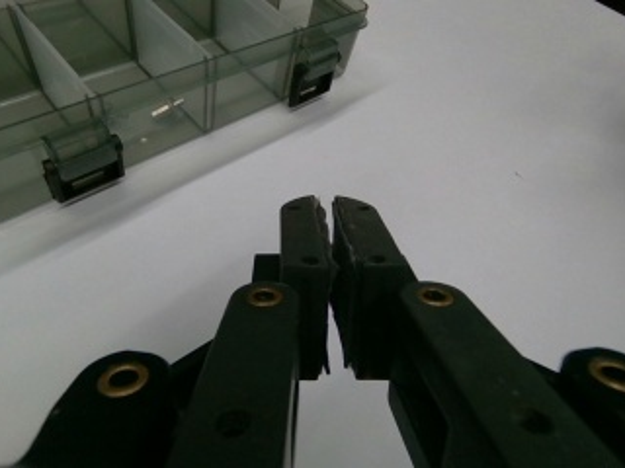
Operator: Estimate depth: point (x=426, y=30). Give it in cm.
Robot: 30.1cm
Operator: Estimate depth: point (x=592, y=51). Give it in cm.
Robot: 33.8cm
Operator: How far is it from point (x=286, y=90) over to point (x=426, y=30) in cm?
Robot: 14.9cm
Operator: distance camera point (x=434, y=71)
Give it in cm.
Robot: 27.3cm
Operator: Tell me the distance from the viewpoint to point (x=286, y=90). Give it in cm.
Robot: 21.1cm
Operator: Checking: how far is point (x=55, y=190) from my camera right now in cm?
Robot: 14.9cm
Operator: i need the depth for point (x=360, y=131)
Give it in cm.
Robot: 22.5cm
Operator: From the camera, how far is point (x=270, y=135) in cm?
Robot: 20.8cm
